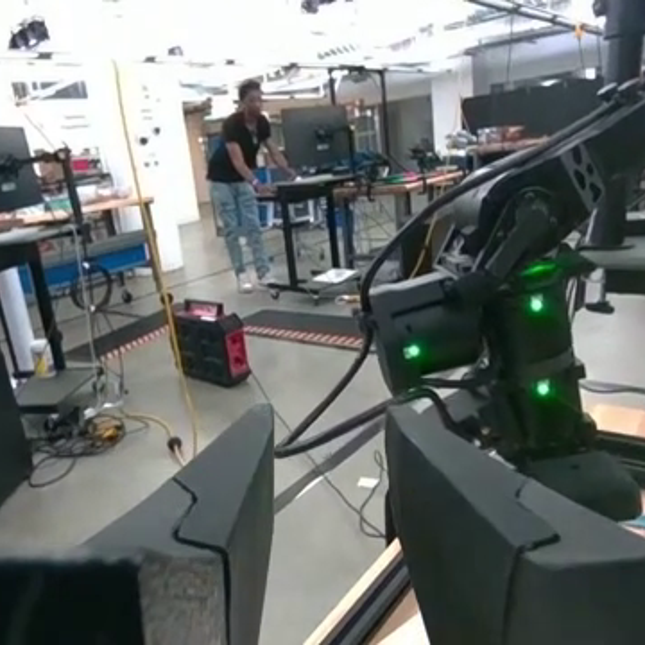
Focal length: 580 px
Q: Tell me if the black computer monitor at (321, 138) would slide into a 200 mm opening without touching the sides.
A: no
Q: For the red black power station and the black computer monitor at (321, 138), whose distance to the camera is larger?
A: the black computer monitor
